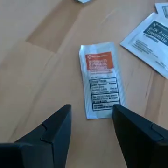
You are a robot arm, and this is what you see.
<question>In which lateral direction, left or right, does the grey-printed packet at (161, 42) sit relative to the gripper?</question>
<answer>Right</answer>
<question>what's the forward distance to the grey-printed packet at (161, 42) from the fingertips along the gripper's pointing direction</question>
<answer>4.5 centimeters</answer>
